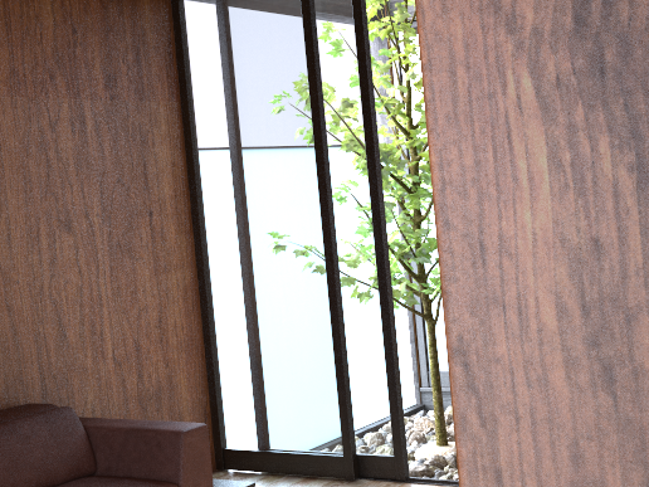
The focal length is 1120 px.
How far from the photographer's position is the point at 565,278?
0.94ft

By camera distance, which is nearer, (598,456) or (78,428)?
(598,456)

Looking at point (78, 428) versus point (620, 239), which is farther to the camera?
point (78, 428)

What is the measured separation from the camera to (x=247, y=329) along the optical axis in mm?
5148

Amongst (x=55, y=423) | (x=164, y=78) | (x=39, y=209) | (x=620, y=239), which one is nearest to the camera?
(x=620, y=239)

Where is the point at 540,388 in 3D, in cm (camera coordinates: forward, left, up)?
(29, -6, -4)

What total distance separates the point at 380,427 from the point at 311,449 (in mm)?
359

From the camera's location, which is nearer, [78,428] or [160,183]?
[78,428]

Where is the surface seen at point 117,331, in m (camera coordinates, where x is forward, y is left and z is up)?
(4.79, 0.89, -0.38)

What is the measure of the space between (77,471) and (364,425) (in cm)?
139

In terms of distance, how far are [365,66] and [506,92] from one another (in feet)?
14.8

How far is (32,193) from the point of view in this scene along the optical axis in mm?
4417

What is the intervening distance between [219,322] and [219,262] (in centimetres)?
29

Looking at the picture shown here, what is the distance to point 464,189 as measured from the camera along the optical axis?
299mm

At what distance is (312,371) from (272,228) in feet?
2.19

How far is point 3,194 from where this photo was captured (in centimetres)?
429

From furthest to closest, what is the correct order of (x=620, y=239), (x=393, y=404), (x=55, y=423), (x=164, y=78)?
(x=164, y=78)
(x=393, y=404)
(x=55, y=423)
(x=620, y=239)

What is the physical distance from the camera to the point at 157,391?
196 inches

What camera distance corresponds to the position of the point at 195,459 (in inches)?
156

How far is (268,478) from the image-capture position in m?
5.06

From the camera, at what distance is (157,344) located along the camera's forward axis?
16.4 feet

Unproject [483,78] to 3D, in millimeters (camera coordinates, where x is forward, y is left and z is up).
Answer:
(294, -42, 43)

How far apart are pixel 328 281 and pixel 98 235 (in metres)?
1.01
